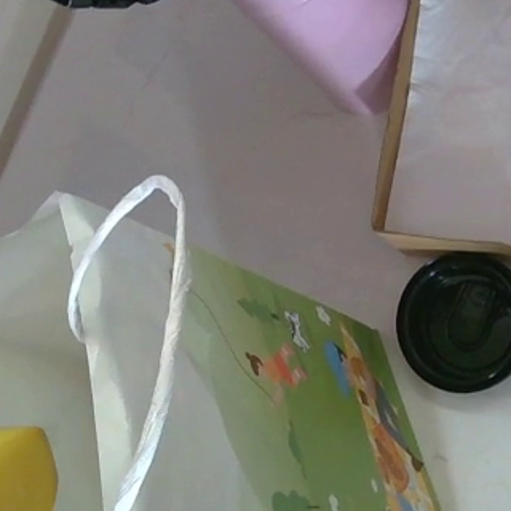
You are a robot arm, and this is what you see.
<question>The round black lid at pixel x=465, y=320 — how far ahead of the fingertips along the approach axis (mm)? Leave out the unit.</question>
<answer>276</answer>
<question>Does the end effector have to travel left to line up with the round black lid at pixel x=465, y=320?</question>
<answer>nope</answer>
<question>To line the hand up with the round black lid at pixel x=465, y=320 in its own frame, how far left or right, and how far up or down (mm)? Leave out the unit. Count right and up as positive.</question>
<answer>[74, -162]</answer>
